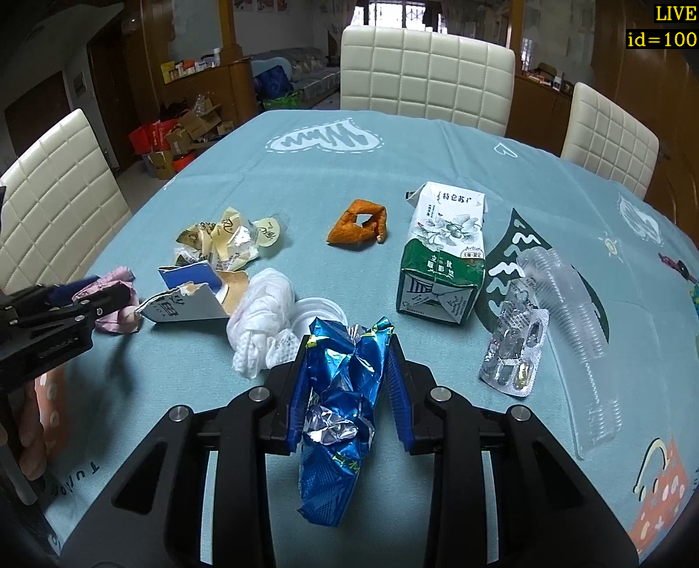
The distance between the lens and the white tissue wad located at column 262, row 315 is 5 inches.
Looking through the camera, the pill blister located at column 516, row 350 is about 5 inches away.
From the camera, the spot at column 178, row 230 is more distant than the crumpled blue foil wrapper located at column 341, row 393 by 6 inches.
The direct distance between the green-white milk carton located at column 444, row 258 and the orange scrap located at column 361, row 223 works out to 3 inches.
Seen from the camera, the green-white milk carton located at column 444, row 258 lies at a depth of 6 inches.
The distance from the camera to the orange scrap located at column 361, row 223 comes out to 8 inches.
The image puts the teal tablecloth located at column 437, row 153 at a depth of 13 inches.
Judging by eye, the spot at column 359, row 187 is 10 inches from the camera.
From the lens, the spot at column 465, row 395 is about 5 inches away.
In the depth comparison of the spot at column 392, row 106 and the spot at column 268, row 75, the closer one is the spot at column 392, row 106.
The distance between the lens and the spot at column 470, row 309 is 6 inches.
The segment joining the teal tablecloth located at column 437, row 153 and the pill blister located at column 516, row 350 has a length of 12 inches.
